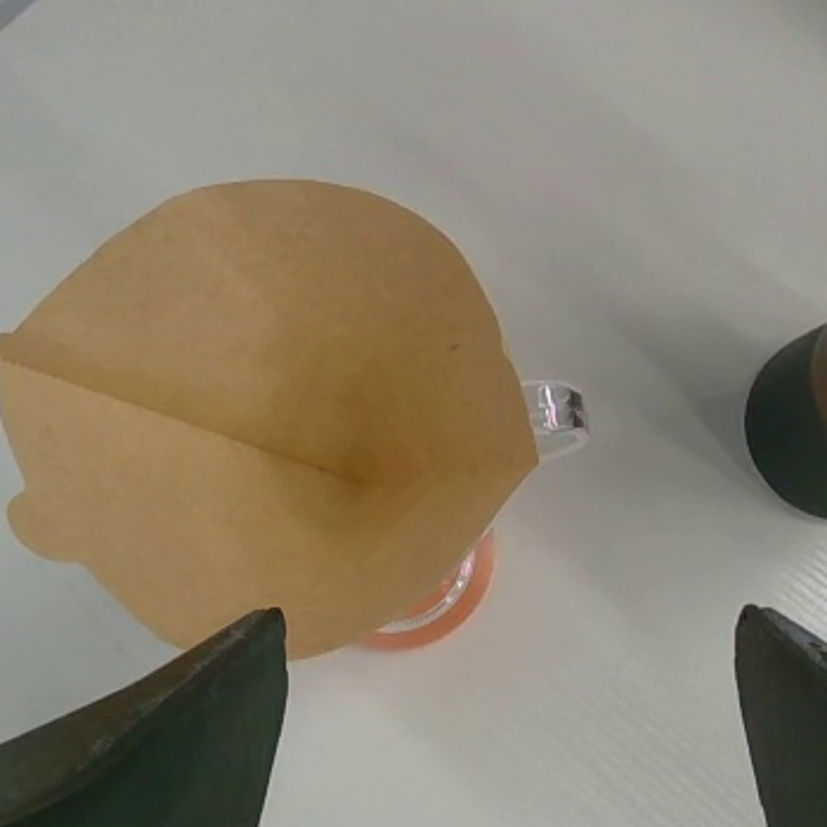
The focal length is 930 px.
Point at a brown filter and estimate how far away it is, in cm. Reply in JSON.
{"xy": [263, 402], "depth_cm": 24.2}
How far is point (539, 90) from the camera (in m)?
0.468
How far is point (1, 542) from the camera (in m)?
0.424
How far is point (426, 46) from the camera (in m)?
0.473
